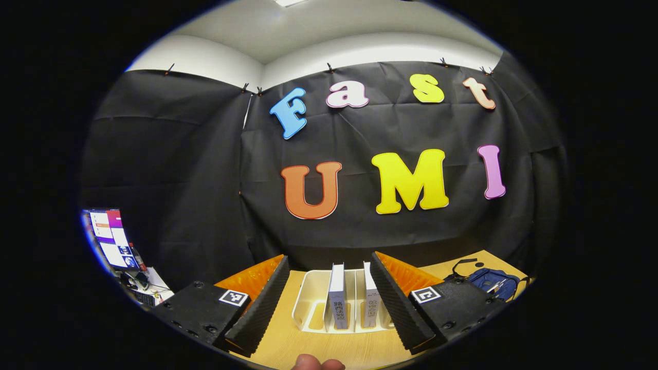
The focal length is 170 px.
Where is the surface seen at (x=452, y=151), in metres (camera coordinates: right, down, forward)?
(0.556, -0.179, 0.563)

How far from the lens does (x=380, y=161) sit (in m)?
0.634

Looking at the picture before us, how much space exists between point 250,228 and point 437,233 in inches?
35.82

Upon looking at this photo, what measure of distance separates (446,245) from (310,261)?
670mm

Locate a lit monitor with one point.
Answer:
(111, 239)

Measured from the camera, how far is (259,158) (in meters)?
0.743

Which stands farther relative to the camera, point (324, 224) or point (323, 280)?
point (324, 224)

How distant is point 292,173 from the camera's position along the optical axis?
716 millimetres

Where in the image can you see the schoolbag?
(488, 280)

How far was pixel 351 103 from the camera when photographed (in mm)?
662

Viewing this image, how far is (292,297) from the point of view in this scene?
49.2 cm

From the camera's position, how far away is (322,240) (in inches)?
27.39

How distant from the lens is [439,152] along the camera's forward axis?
0.577m

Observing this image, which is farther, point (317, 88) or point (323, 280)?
point (317, 88)

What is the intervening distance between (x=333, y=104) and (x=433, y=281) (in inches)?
31.38

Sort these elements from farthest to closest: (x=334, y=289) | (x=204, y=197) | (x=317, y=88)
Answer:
1. (x=317, y=88)
2. (x=204, y=197)
3. (x=334, y=289)

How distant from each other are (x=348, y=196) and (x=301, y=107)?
0.549m

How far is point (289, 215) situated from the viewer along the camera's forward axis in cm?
72.6

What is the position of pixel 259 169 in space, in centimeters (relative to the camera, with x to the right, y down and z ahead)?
(-33.5, -9.7, 74.1)
